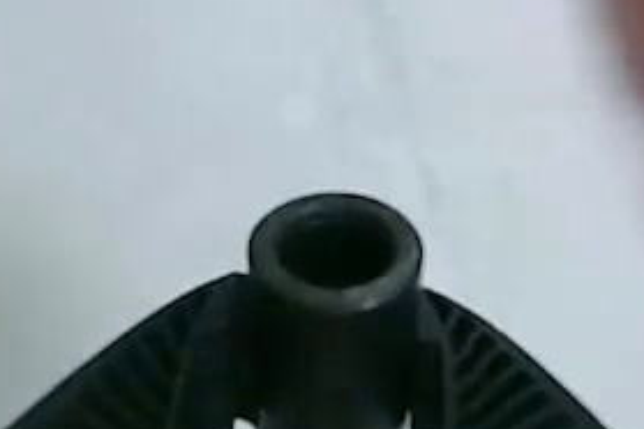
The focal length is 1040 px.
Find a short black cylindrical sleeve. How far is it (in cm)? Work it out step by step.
Position in the image: (335, 425)
Opposite edges: (261, 356), (422, 350)
Span in pixels = sqrt((422 - 261)^2 + (356 - 350)^2) = 161 px
Real span: about 2.0 cm
Distance from the camera = focal length * real span / span in pixels = 1040 * 2.0 / 161 = 12.9 cm
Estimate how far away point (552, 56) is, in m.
0.245
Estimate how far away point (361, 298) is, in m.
0.119
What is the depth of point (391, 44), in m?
0.244
